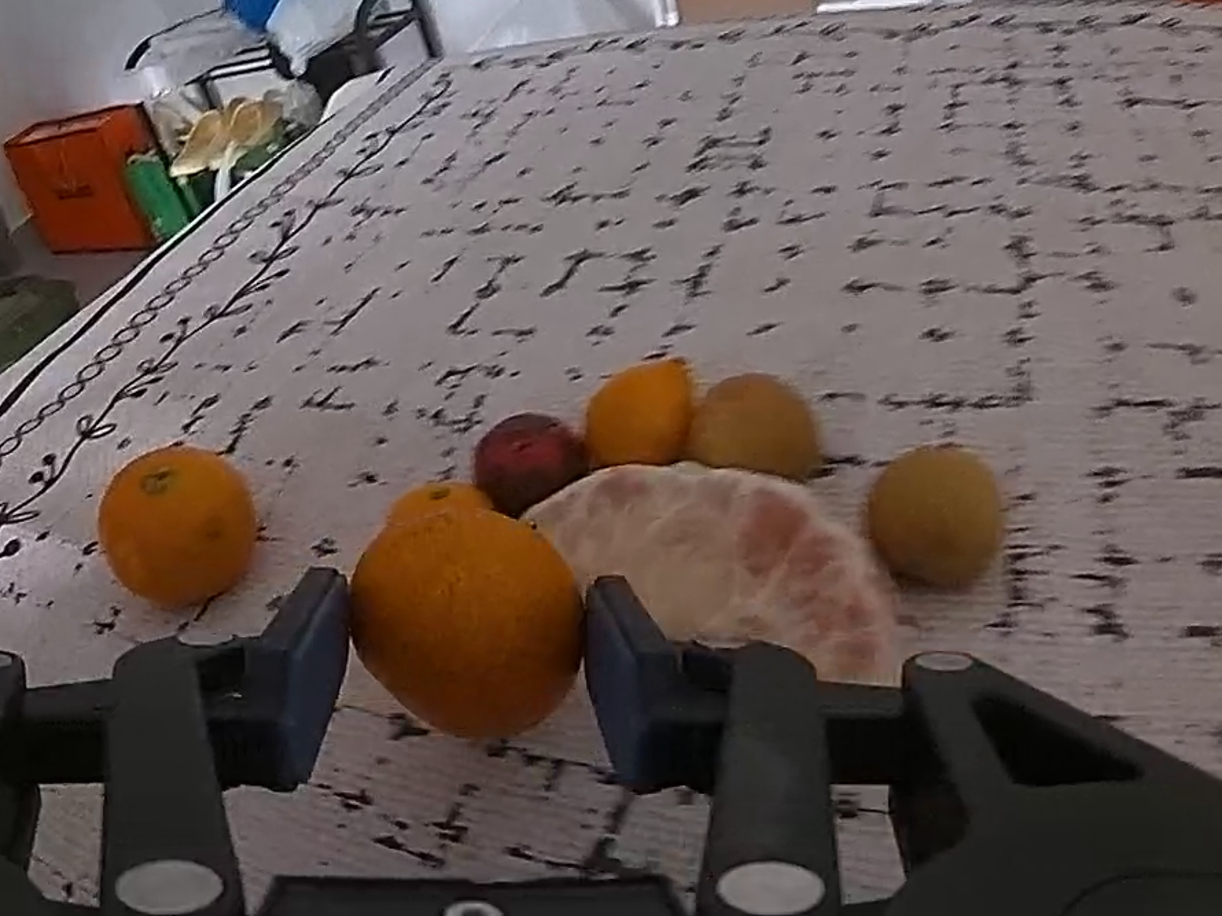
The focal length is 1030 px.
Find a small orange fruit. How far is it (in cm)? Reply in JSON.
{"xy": [180, 523], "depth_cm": 22.5}
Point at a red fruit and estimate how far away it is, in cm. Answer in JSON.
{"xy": [530, 456], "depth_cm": 22.1}
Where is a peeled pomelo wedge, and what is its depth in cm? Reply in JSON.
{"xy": [729, 555], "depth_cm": 18.5}
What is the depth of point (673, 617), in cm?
18.3
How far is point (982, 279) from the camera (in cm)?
24.3
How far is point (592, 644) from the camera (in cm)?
11.9
